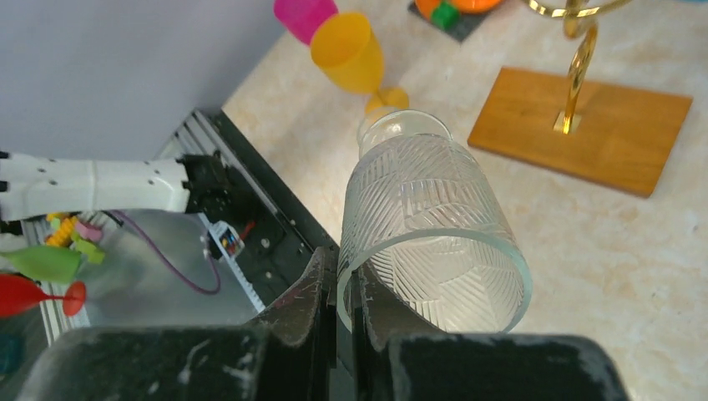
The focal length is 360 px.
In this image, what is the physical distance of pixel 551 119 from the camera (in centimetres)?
44.9

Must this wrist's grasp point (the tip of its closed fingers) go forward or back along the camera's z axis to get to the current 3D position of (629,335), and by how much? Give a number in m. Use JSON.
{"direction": "forward", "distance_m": 0.225}

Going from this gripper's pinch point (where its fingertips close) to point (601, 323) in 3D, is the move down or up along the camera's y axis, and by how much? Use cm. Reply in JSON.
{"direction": "down", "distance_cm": 11.0}

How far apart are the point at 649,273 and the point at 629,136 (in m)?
0.15

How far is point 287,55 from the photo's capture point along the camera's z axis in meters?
0.72

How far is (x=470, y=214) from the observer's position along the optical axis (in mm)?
120

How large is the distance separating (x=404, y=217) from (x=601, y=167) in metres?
0.40

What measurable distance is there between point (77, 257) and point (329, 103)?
0.67 m

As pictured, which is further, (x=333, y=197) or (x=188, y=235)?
(x=188, y=235)

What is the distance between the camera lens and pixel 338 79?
45.6 cm

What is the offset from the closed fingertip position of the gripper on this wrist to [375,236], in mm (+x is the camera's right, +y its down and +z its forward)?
(11, -9, -28)

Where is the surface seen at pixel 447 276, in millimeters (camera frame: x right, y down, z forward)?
(41, 33, 161)

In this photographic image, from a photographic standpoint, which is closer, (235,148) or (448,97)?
(448,97)

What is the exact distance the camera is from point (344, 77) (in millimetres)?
448

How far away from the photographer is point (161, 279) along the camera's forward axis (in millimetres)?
689

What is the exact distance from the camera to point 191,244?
2.235 feet

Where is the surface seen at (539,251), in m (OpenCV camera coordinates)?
(0.223, 0.058, 0.433)

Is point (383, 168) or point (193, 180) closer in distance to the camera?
point (383, 168)

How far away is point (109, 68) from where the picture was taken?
25.31 inches

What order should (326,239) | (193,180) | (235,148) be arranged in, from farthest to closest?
1. (235,148)
2. (326,239)
3. (193,180)

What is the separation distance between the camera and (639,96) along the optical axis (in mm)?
415

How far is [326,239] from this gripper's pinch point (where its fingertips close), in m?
0.42

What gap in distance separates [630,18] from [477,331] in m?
0.53

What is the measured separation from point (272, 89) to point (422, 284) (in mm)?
641

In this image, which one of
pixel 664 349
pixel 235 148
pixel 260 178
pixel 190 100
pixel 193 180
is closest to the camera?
pixel 664 349

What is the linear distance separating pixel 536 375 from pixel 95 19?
77.8 centimetres

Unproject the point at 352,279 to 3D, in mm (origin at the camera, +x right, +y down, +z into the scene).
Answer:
(0, 23, 108)
